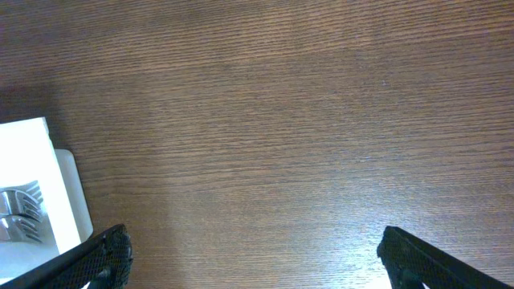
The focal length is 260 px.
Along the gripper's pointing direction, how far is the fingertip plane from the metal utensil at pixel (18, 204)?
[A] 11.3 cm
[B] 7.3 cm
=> A
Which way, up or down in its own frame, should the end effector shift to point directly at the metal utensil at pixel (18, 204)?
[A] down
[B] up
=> A
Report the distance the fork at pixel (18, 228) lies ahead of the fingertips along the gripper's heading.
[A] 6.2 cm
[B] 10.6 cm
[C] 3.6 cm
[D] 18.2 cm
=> B
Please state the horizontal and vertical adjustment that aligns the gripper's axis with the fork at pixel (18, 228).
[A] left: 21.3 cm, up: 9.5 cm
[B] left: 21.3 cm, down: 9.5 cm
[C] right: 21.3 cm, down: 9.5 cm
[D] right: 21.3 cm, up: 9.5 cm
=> B
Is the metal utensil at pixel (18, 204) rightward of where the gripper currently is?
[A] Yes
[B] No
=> B
